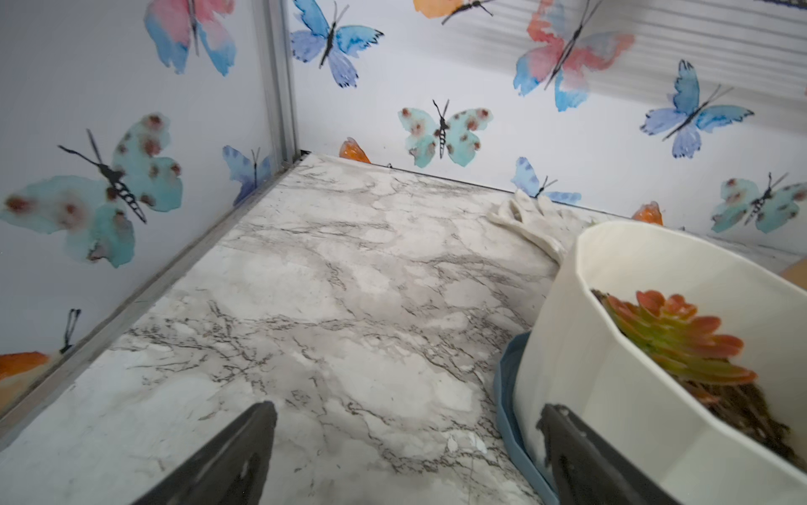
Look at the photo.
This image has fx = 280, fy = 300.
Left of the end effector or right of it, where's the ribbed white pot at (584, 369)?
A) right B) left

A

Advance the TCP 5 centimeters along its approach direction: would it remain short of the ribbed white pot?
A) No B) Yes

A

